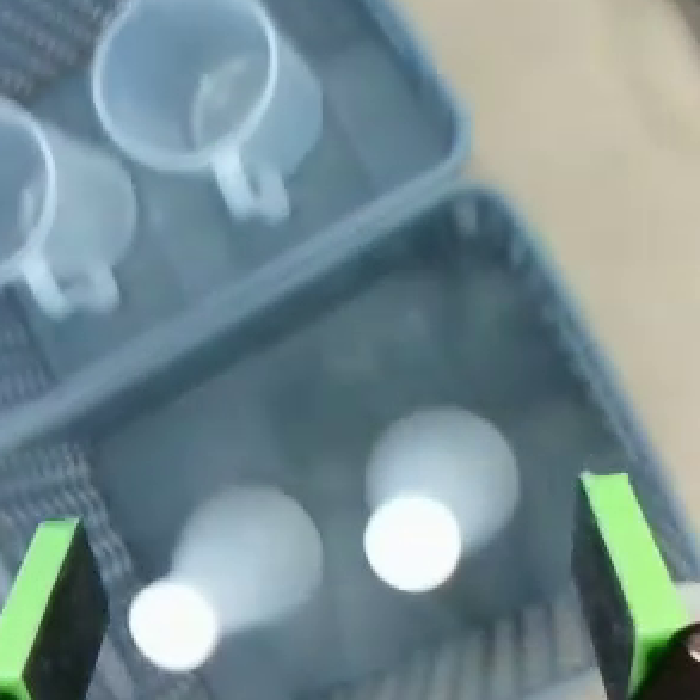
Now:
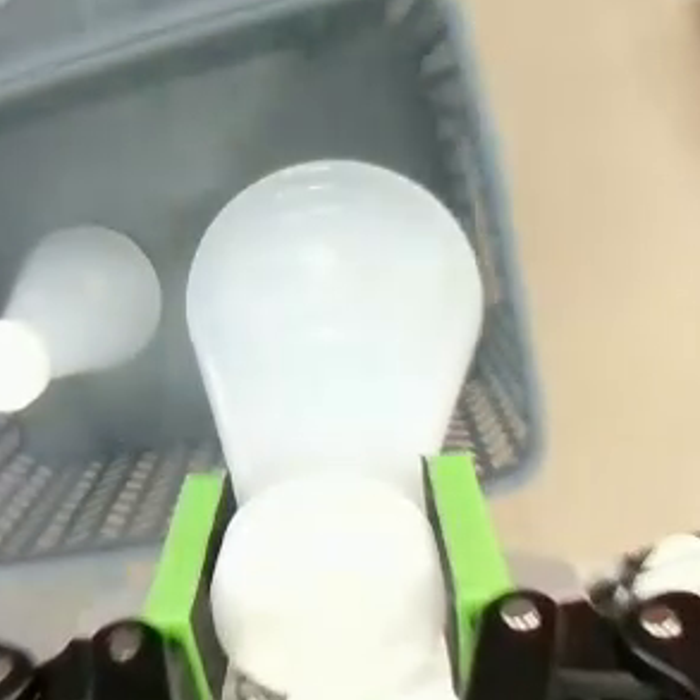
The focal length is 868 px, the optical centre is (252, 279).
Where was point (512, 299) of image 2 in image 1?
[645, 451]
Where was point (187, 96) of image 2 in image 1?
[302, 351]
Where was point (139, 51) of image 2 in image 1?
[240, 314]
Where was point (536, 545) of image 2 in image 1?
out of view
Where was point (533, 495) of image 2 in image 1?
out of view
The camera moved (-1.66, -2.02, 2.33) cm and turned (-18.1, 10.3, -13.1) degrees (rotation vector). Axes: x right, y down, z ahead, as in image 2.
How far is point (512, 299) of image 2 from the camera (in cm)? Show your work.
Same point in image 1: (645, 451)
Lens distortion: too large to triangulate
Depth ≈ 34.5 cm
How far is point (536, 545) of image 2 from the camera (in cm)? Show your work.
Same point in image 1: out of view, so can't triangulate
Depth ≈ 50.2 cm
